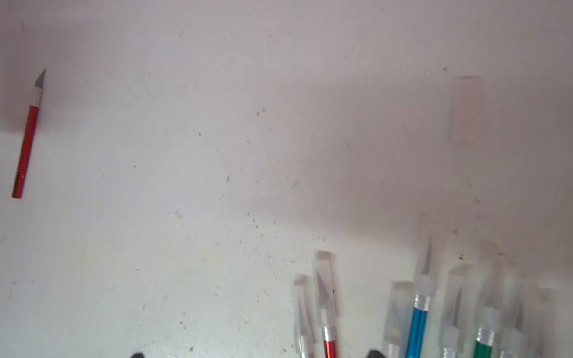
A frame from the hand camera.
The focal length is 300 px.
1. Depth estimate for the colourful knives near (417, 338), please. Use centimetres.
18.7cm.
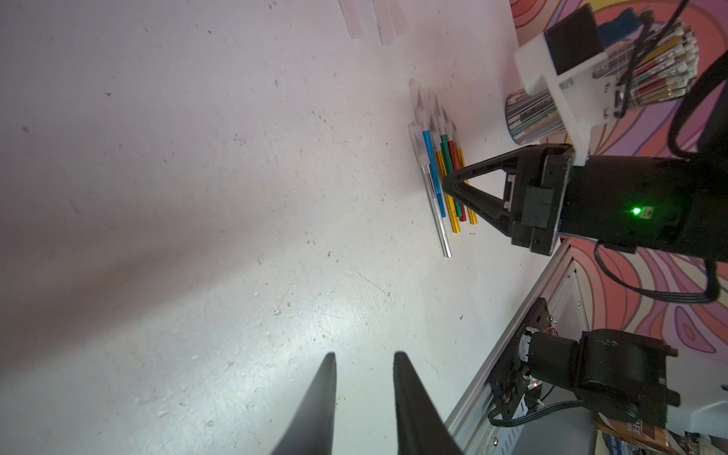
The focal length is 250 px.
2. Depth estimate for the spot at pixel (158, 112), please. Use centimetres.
14.5cm.
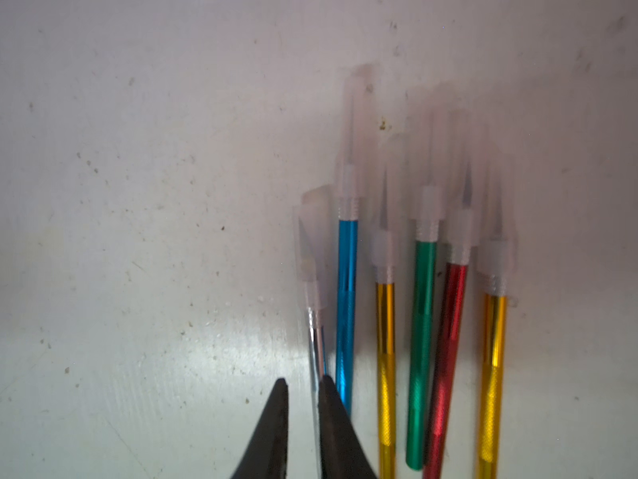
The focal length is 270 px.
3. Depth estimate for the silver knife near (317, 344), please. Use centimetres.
12.4cm.
